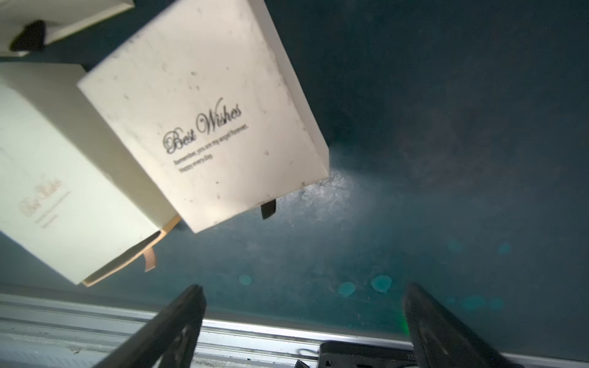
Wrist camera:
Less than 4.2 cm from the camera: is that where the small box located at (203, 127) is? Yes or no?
No.
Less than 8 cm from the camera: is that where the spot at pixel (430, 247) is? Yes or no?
No.
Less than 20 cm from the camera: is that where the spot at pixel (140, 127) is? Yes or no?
Yes.
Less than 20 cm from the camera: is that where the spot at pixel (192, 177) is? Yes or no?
Yes.
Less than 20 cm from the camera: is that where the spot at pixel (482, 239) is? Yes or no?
Yes.
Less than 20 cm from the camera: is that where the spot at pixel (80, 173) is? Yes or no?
Yes.
